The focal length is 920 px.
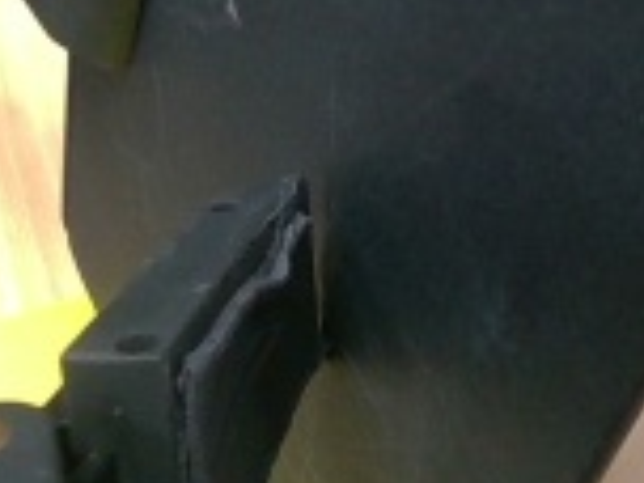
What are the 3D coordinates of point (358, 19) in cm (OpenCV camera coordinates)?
(0.3, -2.1, 8.7)

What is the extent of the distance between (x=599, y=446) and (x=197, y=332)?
0.031 m

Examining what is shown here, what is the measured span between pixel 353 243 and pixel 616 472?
0.121 feet

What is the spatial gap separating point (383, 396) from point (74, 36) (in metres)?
0.099

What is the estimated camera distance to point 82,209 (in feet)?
0.739

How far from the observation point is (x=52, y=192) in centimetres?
32.6

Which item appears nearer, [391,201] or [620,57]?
[620,57]

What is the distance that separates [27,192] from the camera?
0.326 metres

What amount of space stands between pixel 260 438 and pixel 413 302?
1.7cm

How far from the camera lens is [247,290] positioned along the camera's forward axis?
0.081 m

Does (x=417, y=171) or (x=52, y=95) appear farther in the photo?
(x=52, y=95)

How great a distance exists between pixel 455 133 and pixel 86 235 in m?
0.161

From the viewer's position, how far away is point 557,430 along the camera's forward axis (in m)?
0.070

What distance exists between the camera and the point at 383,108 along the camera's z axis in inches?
3.38

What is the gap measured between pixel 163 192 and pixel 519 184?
0.109 metres

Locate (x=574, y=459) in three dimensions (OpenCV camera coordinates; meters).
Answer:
(0.019, 0.016, 0.068)

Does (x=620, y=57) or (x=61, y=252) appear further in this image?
(x=61, y=252)

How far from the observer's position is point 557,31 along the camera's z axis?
64 millimetres

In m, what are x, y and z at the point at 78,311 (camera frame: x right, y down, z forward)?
(-0.052, 0.015, 0.223)

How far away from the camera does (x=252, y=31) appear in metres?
0.110

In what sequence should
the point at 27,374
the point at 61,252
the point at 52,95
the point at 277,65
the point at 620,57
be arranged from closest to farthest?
the point at 620,57 → the point at 277,65 → the point at 27,374 → the point at 61,252 → the point at 52,95

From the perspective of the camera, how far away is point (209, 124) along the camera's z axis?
0.447 ft

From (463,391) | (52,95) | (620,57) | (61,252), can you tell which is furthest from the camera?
(52,95)
